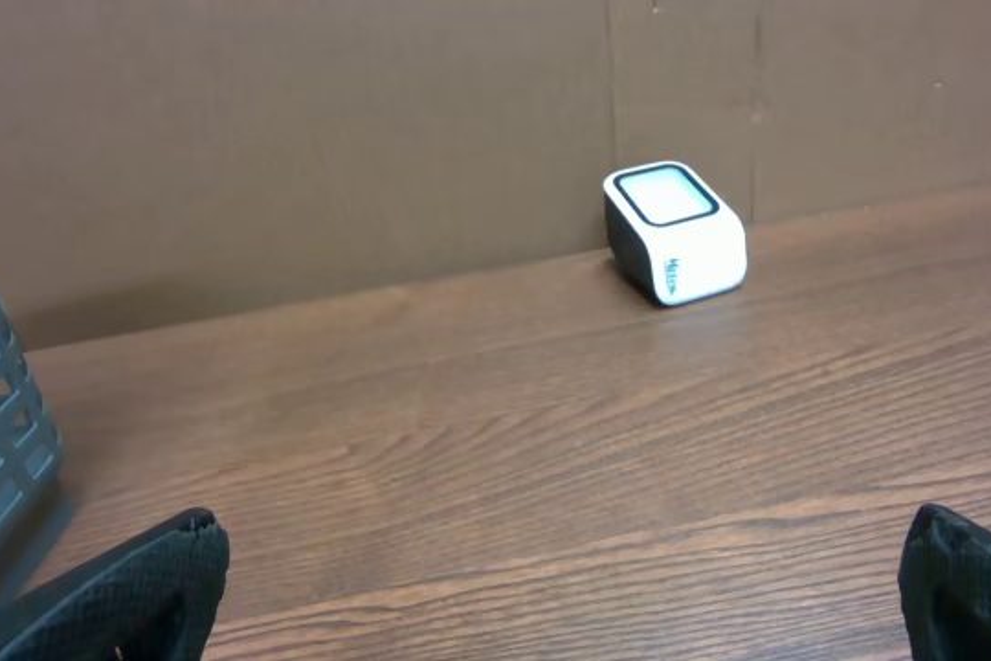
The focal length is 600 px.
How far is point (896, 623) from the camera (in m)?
0.25
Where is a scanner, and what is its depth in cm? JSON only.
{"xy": [676, 234], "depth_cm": 48.8}
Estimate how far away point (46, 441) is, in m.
0.34
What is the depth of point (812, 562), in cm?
27.8
